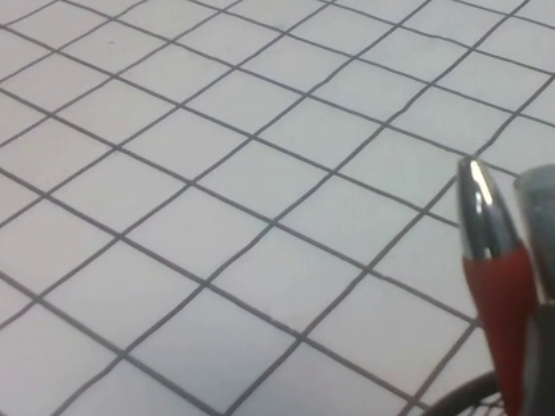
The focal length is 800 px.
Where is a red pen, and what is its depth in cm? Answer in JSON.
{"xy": [497, 261], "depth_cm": 13.2}
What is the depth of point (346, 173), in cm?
35.3
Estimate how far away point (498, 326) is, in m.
0.136
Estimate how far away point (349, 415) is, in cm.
26.0
